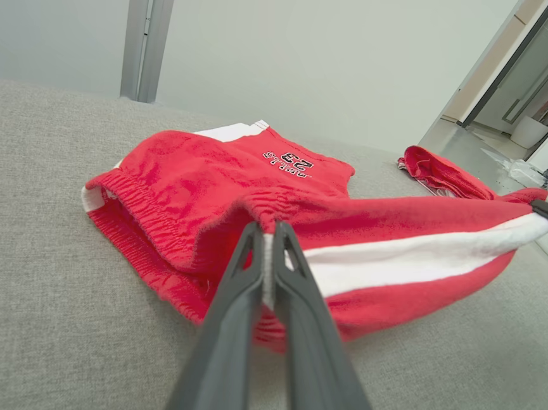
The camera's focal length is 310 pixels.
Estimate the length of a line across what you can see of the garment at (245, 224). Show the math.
Real size ≈ 28.5 cm
Opposite edges: (83, 206), (512, 255)
Size in pixels = √((512 - 83)² + (255 - 206)²) = 432 px
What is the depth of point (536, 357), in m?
0.28
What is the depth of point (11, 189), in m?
0.20
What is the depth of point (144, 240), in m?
0.20
